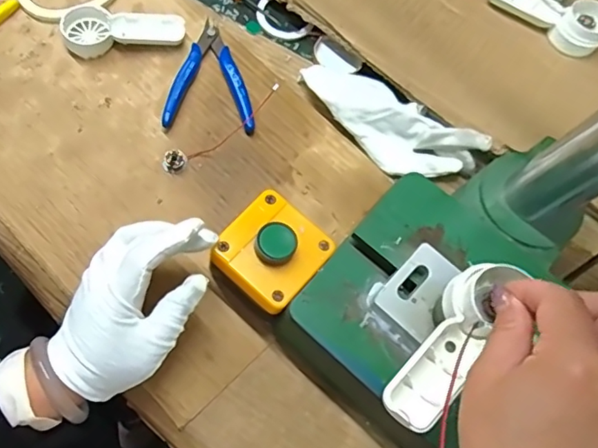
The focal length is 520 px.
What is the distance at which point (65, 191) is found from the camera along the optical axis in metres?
0.409

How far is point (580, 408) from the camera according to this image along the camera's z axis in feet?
0.779

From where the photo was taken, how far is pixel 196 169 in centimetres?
44.4

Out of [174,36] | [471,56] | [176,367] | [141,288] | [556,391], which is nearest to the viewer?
[556,391]

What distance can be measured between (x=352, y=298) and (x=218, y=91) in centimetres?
22.8

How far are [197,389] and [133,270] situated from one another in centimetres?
11.7

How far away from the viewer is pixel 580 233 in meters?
0.508

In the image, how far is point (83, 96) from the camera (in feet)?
1.466

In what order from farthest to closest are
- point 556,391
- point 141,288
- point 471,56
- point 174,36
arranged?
point 471,56 > point 174,36 > point 141,288 > point 556,391

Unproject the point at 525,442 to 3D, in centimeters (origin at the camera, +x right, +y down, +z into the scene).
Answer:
(9.3, 9.3, 24.1)

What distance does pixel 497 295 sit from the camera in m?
0.311

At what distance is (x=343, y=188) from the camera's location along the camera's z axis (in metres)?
0.464

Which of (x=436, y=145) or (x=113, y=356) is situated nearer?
(x=113, y=356)

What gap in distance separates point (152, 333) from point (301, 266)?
114 millimetres

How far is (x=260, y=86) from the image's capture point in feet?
1.586

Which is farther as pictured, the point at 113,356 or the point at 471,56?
the point at 471,56

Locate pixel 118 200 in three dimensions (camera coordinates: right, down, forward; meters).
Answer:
(-0.152, -0.020, 0.416)

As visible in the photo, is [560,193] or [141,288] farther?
[560,193]

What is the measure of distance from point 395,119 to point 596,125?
159mm

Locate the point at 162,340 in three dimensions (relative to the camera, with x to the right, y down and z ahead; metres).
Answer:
(-0.091, 0.078, 0.331)

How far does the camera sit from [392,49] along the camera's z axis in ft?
1.691

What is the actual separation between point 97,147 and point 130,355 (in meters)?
0.196

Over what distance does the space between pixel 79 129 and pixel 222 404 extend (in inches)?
10.34
